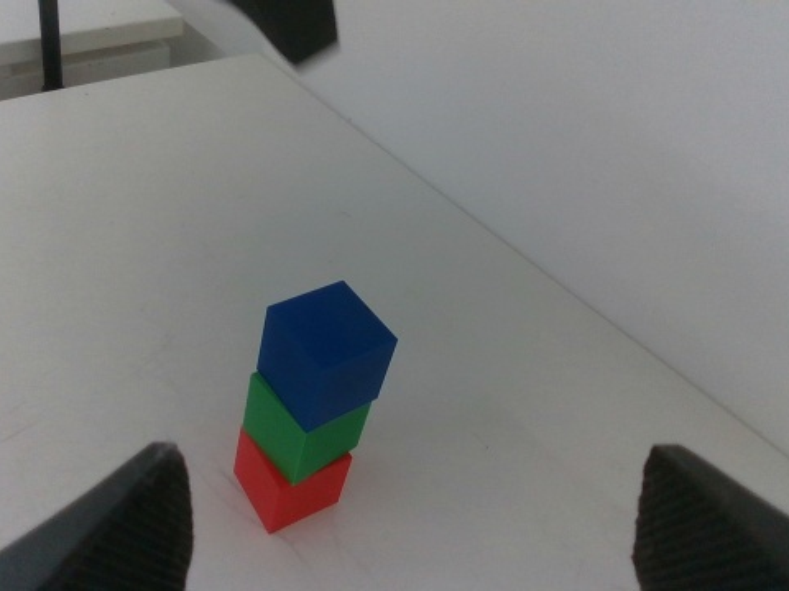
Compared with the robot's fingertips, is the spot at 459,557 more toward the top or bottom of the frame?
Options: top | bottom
bottom
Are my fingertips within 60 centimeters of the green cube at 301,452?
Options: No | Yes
Yes
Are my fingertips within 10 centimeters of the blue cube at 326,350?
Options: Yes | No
No
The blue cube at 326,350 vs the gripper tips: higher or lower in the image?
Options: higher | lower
higher
